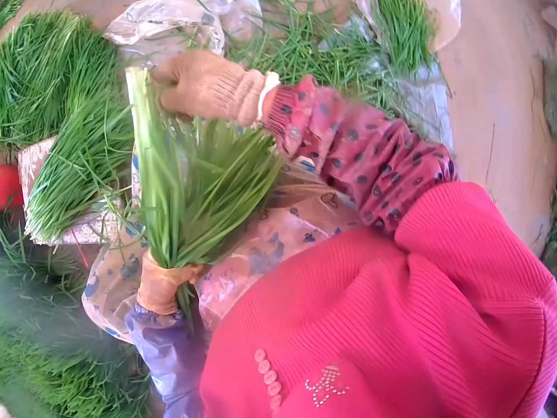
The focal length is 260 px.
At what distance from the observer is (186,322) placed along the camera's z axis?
1.115 feet

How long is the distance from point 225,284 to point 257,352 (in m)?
0.12

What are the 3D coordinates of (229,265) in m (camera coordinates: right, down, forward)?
(-0.061, 0.072, 0.315)

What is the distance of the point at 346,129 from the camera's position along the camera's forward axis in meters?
0.24

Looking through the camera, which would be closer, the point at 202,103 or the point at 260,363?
the point at 260,363

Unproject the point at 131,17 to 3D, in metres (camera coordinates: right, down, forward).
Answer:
(-0.495, -0.689, 0.612)

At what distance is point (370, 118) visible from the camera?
240mm

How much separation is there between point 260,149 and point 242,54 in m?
0.58

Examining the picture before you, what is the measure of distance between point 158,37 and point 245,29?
322mm

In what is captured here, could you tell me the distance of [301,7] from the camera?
0.68m

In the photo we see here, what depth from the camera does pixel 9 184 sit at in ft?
2.06

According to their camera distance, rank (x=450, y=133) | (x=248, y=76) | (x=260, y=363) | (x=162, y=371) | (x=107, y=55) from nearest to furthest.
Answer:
1. (x=260, y=363)
2. (x=248, y=76)
3. (x=162, y=371)
4. (x=107, y=55)
5. (x=450, y=133)

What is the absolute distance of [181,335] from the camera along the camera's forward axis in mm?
317

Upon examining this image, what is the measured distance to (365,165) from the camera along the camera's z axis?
248 millimetres

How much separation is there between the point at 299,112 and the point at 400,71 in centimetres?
77.7

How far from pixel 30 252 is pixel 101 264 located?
56.4cm

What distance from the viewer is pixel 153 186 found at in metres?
0.25

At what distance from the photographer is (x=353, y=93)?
72.7 cm

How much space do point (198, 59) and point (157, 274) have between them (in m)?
0.28

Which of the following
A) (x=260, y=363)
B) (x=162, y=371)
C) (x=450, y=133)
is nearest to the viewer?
(x=260, y=363)

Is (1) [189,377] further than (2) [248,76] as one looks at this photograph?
Yes

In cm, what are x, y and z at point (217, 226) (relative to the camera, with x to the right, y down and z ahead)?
(-7.5, 2.2, 31.3)
